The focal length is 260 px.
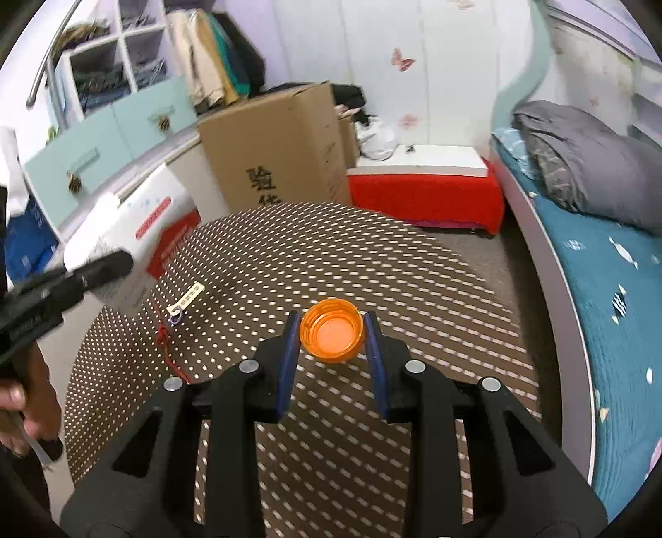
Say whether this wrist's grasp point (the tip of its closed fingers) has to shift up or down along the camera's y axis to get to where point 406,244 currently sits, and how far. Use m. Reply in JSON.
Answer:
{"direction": "up", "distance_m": 0.049}

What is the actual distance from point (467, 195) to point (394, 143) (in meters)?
0.462

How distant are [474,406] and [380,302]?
0.539ft

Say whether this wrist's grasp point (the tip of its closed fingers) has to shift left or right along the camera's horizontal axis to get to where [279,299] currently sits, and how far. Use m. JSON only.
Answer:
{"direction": "left", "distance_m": 0.054}

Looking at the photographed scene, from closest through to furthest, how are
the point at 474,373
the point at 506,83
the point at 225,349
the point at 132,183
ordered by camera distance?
the point at 474,373, the point at 225,349, the point at 132,183, the point at 506,83

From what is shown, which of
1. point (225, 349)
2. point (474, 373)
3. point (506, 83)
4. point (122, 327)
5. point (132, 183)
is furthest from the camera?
point (506, 83)

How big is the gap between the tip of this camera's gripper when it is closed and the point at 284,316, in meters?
0.115

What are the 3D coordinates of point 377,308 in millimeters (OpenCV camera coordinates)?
(39, 47, 221)

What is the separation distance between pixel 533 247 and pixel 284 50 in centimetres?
153.0

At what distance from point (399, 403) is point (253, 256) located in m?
0.274

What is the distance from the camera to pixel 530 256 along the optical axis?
1042 millimetres

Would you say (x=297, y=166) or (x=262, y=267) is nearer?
(x=262, y=267)

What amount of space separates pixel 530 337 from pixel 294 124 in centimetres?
117.3

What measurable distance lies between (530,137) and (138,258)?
51.63 inches

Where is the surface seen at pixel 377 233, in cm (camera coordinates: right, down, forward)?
(5.2, -2.6, 29.4)

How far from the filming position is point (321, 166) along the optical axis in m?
0.836

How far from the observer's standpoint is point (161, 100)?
2.222 feet

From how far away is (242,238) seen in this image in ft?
1.120

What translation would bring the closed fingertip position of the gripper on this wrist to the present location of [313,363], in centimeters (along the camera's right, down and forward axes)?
(-1.7, 5.0, 6.3)

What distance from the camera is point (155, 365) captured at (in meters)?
0.207

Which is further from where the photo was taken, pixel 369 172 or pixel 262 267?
pixel 369 172

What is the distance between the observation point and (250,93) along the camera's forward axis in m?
0.981

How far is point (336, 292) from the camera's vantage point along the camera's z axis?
24.1 centimetres

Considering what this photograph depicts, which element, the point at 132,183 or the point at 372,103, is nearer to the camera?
the point at 132,183

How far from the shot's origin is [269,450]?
5.55 inches

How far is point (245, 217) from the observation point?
380 mm

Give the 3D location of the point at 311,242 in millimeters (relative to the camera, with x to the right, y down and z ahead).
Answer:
(-26, -16, 305)
